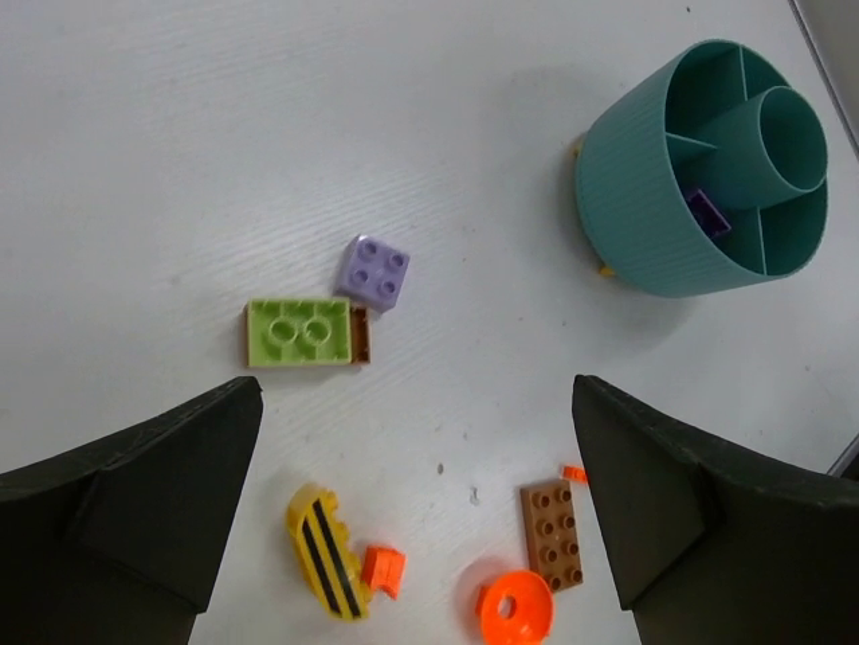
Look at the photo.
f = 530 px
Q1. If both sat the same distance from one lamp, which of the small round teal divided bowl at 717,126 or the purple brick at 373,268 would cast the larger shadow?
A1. the small round teal divided bowl

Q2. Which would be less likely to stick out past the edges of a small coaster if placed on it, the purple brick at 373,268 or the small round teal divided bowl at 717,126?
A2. the purple brick

